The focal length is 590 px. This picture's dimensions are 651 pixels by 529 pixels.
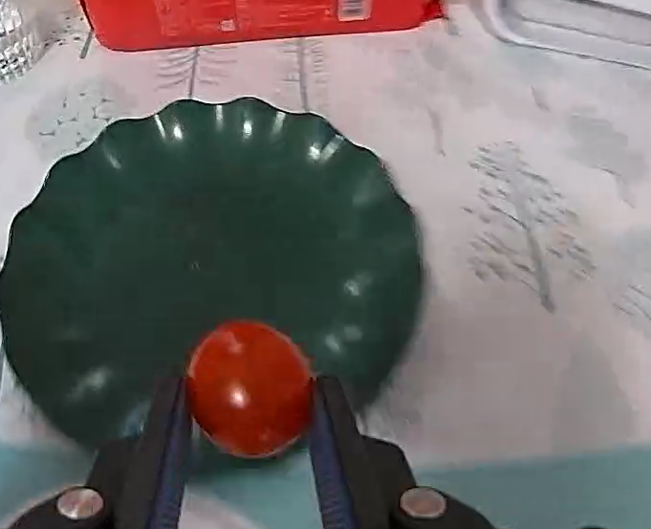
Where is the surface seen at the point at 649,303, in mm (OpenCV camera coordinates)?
(211, 27, 337)

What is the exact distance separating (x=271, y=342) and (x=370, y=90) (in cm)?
34.0

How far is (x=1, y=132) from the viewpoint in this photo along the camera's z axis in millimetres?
394

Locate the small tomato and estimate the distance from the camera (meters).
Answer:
[251, 390], 0.111 meters

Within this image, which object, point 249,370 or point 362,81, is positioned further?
point 362,81

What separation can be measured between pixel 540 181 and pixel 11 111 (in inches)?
15.89

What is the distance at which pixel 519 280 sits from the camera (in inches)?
13.52

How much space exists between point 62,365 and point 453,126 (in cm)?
30.2

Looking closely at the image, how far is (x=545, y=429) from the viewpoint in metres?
0.298

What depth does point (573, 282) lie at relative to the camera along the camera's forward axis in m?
0.344

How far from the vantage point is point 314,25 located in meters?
0.439

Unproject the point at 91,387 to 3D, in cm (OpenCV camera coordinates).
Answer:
(-12.2, 6.6, 28.5)

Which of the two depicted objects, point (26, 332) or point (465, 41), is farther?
point (465, 41)

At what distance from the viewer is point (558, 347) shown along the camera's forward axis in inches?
12.67

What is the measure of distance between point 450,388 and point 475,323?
4.2 cm

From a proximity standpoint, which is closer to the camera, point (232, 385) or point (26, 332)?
point (232, 385)

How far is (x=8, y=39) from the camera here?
0.402 metres

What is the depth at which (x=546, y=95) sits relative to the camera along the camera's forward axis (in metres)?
0.427
